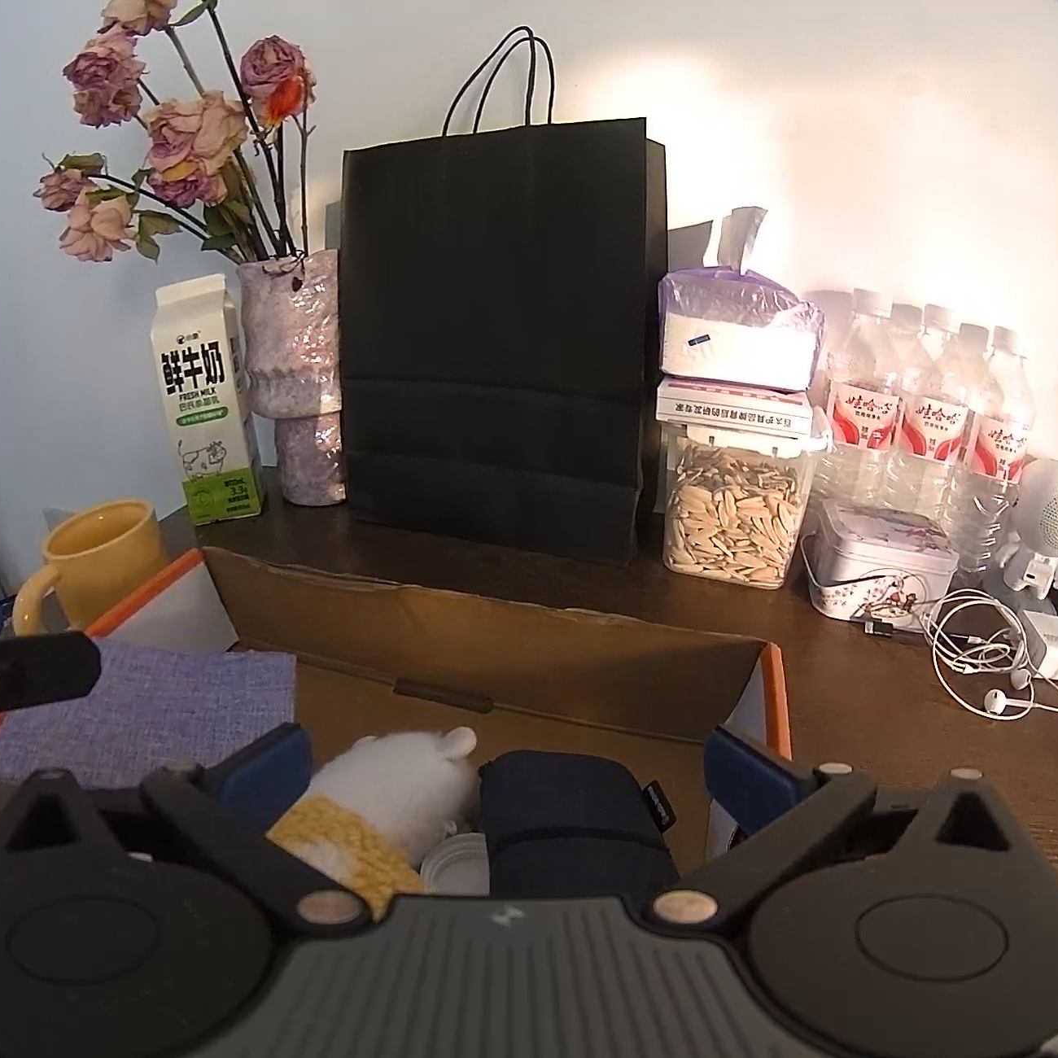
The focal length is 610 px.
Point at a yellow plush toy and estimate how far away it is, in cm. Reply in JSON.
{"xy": [379, 806], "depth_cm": 20.7}
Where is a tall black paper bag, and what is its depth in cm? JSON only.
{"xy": [506, 262], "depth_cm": 38.2}
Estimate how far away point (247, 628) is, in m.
0.358
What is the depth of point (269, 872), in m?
0.060
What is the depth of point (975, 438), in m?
0.361
